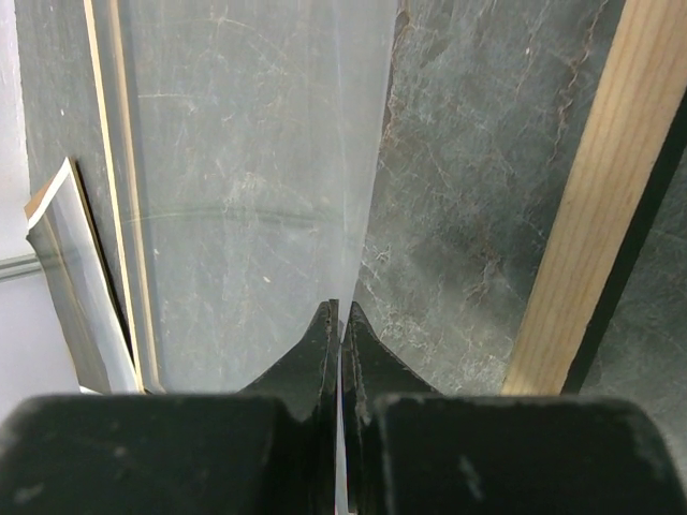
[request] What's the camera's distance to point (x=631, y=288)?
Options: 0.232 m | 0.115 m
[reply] 0.115 m
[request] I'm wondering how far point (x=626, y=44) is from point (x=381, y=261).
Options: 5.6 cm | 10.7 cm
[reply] 10.7 cm
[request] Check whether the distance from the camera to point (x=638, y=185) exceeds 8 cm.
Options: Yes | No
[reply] Yes
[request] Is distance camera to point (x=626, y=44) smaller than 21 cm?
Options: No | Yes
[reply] Yes
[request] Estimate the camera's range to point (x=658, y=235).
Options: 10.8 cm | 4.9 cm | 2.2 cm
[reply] 10.8 cm
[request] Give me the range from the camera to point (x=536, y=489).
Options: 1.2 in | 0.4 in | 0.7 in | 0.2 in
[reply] 1.2 in
